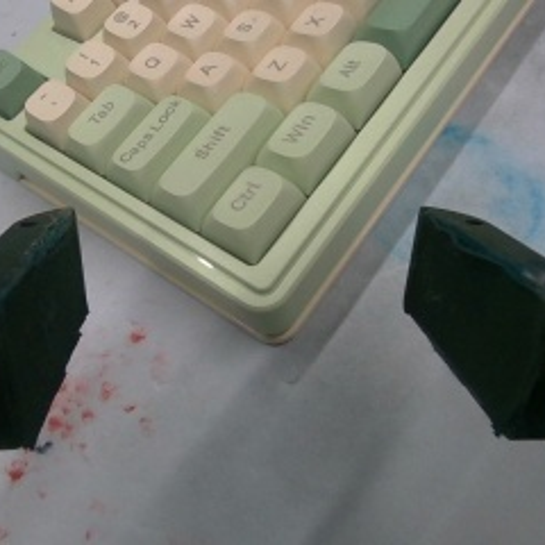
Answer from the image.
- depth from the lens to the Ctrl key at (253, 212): 12 centimetres
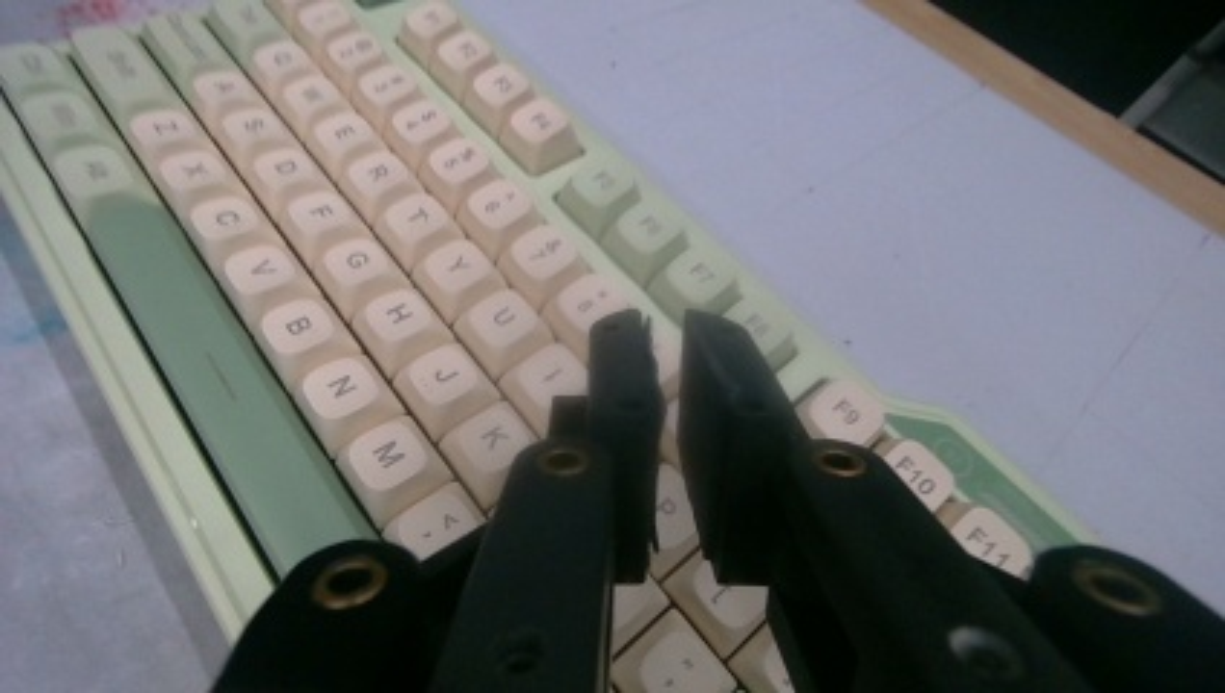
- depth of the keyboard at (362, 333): 14 centimetres
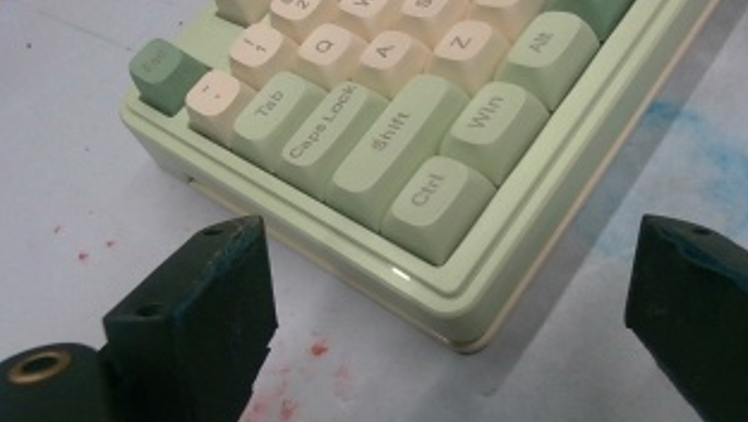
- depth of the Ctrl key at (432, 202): 11 centimetres
